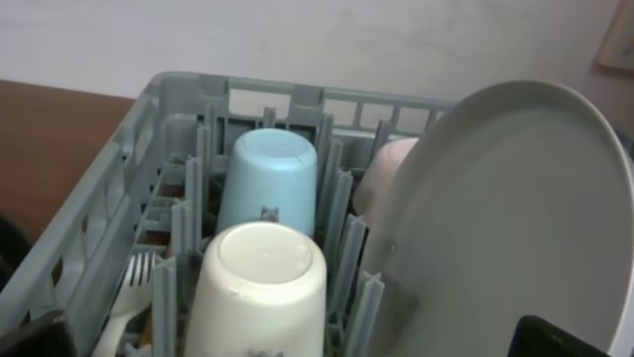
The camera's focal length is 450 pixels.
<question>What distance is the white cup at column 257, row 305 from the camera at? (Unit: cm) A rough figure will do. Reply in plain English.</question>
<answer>From where the picture was taken, the white cup at column 257, row 305 is about 19 cm away.</answer>
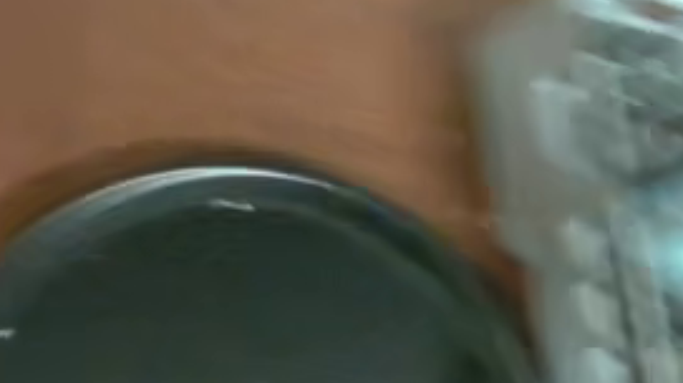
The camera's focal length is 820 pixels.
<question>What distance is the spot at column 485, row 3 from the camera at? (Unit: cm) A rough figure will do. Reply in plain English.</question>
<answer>From where the picture was taken, the spot at column 485, row 3 is about 61 cm away.</answer>
